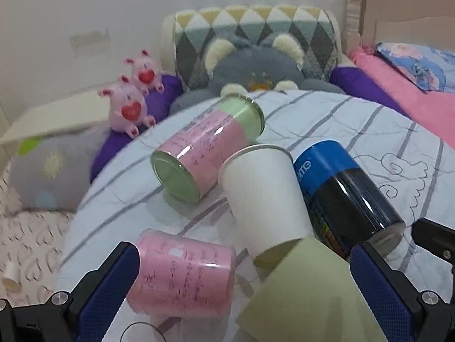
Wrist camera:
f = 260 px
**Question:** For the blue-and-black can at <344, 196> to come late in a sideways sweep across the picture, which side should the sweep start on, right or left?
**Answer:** left

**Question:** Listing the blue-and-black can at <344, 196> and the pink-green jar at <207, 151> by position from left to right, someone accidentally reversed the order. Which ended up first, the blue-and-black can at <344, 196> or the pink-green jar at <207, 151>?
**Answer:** the blue-and-black can

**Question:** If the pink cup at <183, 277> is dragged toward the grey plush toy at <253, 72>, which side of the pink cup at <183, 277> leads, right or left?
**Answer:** right

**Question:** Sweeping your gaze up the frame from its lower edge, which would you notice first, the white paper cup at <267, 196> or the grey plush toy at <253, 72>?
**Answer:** the white paper cup

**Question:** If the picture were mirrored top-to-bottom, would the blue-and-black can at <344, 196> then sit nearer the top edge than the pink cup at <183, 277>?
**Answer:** no

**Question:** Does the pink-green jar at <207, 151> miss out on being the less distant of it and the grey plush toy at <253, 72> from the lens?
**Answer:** no

